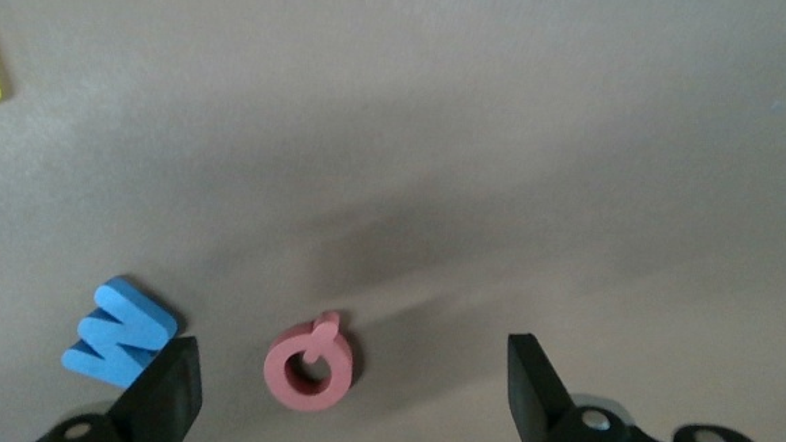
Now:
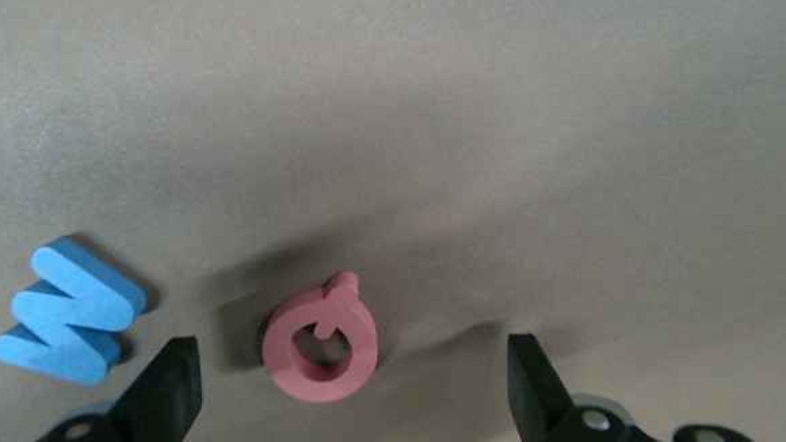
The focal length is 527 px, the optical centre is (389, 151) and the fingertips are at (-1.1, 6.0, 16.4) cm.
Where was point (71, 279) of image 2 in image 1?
[122, 310]
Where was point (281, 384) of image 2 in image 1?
[277, 396]
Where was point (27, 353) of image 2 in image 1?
[88, 363]
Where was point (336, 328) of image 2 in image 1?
[320, 355]
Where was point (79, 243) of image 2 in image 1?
[130, 282]
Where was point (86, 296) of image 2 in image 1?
[133, 322]
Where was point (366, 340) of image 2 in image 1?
[343, 367]
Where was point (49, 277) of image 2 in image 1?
[106, 307]
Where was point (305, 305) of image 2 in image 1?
[296, 337]
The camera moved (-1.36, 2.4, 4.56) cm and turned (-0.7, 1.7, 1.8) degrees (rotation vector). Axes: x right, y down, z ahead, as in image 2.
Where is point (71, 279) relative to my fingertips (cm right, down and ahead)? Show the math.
Match in image 1: (122, 310)
Lens distortion: small
Corrected for the turn = (122, 310) rotated by (0.7, -1.7, -1.8) degrees = (108, 314)
Disparity in x = 108 - 71 = 37 px
Pixels from centre = 108 - 389 = -281 px
Depth = (focal length * move right - pixels from centre * move ahead) / disparity = (527 * (-1.36) - (-281) * 4.56) / 37 = (-716.72 - (-1281.36)) / 37 = 564.64 / 37 = 15.3 cm
Right of the camera ~ -9.4 cm
Down from the camera ~ 3.8 cm
Offset = (right, down, depth) - fingertips = (-9.4, 3.8, 15.3) - (-1.1, 6.0, 16.4) = (-8.3, -2.2, -1.1) cm
Between the fingers? no
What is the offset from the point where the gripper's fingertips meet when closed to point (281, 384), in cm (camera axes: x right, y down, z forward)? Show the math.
Match in image 1: (277, 396)
Lens distortion: small
Corrected for the turn = (277, 396) rotated by (0.7, -1.7, -1.8) degrees = (269, 393)
Disparity in x = 269 - 281 = -12 px
Pixels from centre = 269 - 389 = -120 px
Depth = (focal length * move right - pixels from centre * move ahead) / disparity = (527 * (-1.36) - (-120) * 4.56) / (-12) = (-716.72 - (-547.2)) / (-12) = -169.52 / (-12) = 14.1 cm
Right of the camera = (x - centre x) * depth / focal length = (281 - 389) * 14.1 / 527 = -2.9 cm
Down from the camera = (y - centre y) * depth / focal length = (384 - 151) * 14.1 / 527 = 6.2 cm
Offset = (right, down, depth) - fingertips = (-2.9, 6.2, 14.1) - (-1.1, 6.0, 16.4) = (-1.8, 0.2, -2.3) cm
Between the fingers? yes
